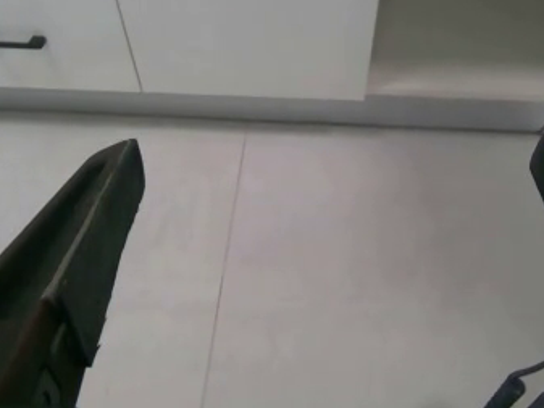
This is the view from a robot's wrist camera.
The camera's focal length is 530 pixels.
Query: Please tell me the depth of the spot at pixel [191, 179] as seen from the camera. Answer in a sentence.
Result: The scene depth at the spot at pixel [191, 179] is 934 mm.
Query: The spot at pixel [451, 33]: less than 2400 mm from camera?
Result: yep
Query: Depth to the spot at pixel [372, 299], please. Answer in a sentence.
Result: Relative to the camera, the spot at pixel [372, 299] sits at a depth of 793 mm.
